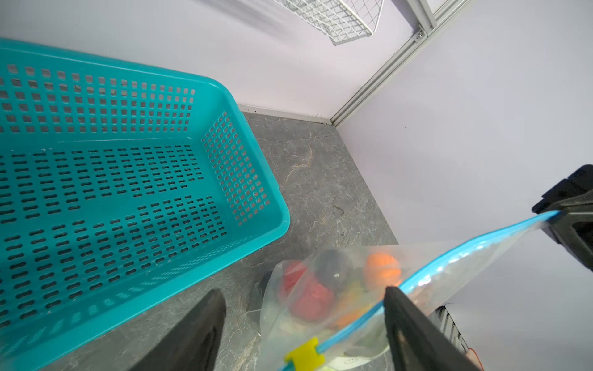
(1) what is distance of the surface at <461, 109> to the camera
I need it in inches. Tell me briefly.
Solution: The camera depth at the surface at <461, 109> is 23.9 inches.
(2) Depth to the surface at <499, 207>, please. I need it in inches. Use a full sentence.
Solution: From the lens, the surface at <499, 207> is about 22.7 inches away.
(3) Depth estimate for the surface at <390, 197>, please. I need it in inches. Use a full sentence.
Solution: Seen from the camera, the surface at <390, 197> lies at a depth of 29.5 inches.
